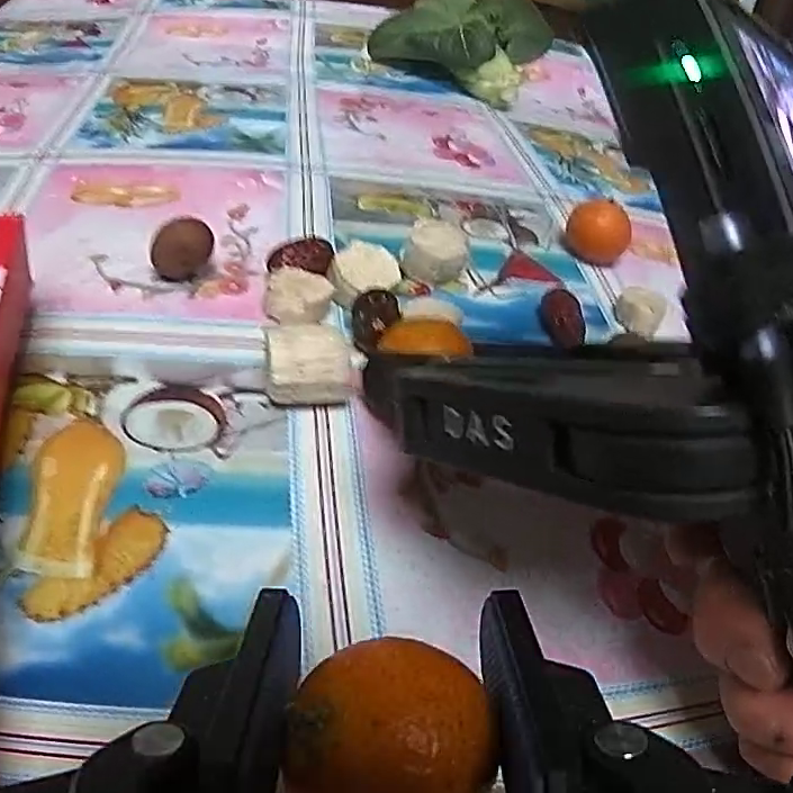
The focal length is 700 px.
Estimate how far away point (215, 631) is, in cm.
16.3
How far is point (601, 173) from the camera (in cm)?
43.5
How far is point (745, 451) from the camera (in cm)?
9.8
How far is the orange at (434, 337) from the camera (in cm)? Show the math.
Actual span ≈ 2.9 cm
Edge pixels: (381, 334), (469, 339)
Apparent span = √((469 − 381)² + (339 − 334)²) = 88 px
Depth = focal length × actual span ÷ apparent span = 700 × 2.9 ÷ 88 = 23.1 cm
